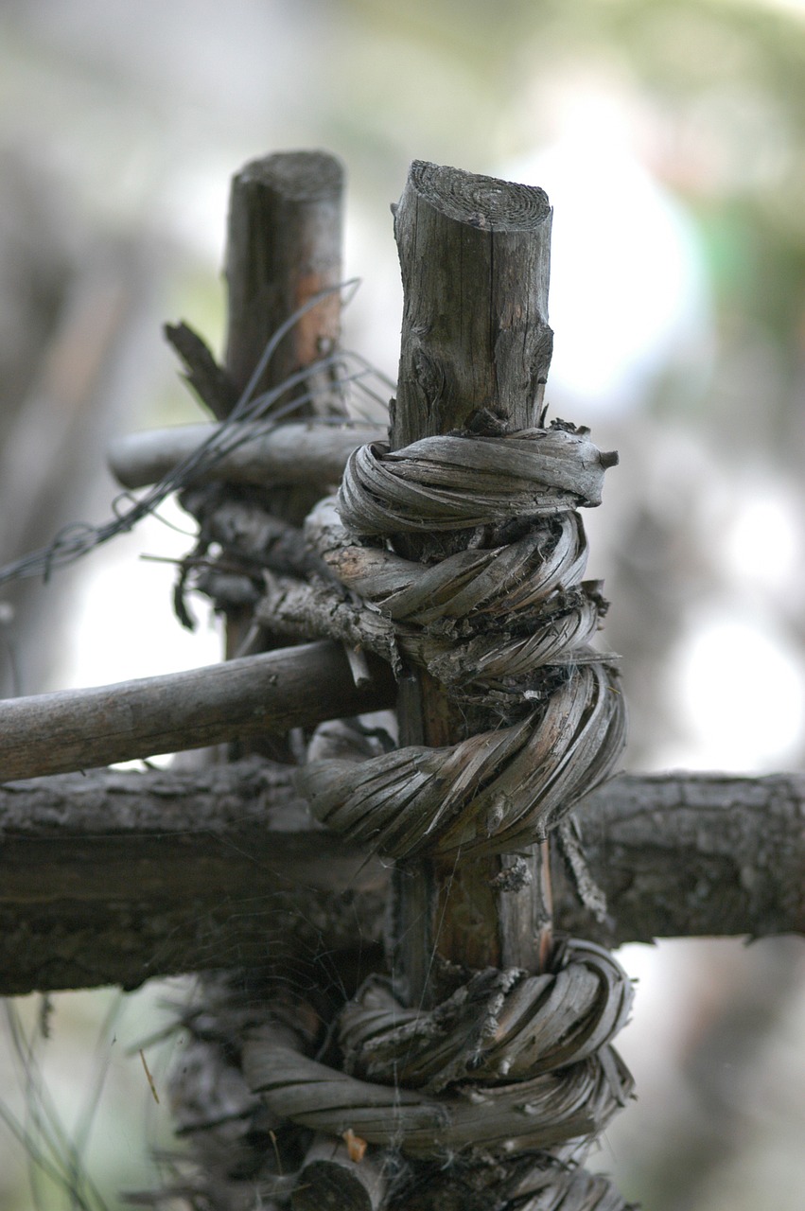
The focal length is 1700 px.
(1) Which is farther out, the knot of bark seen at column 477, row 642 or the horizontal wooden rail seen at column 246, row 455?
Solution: horizontal wooden rail
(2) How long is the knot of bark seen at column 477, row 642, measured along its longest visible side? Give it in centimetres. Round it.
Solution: 14
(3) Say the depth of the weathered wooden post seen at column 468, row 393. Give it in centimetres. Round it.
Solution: 58
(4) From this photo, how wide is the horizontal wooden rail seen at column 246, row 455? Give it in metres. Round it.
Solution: 0.03
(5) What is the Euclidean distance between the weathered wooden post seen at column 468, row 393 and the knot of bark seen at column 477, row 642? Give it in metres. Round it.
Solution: 0.08
